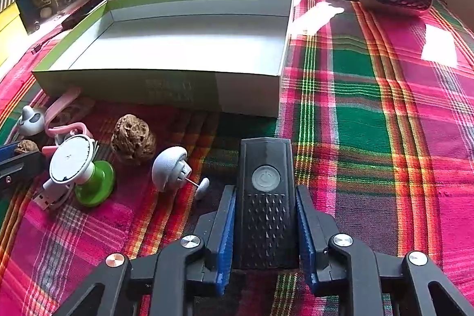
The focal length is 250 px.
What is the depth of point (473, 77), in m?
0.201
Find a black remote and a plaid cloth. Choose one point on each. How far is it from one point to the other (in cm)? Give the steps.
Black remote: at (265, 242), depth ≈ 9.6 cm
Plaid cloth: at (417, 142), depth ≈ 14.9 cm
Gap across the image ≈ 11.1 cm
Depth gap = 14.9 − 9.6 = 5.3 cm
Total distance = √(gap across the image² + depth gap²) = √(11.1² + 5.3²) = 12.3 cm
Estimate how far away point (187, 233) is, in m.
0.116
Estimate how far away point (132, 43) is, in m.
0.232
